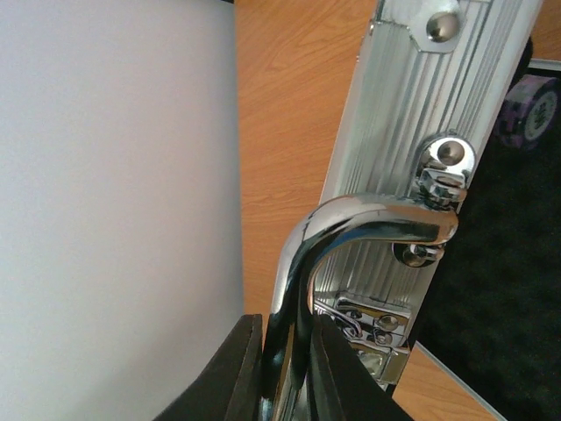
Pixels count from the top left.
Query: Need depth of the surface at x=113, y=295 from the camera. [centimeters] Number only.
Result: 51.9
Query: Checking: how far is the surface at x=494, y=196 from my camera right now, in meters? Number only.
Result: 0.219
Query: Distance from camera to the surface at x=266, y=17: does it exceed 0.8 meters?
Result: no
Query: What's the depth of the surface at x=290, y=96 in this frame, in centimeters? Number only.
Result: 44.3
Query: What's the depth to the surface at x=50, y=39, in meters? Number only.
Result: 0.481
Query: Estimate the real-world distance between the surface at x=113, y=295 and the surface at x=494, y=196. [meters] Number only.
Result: 0.513
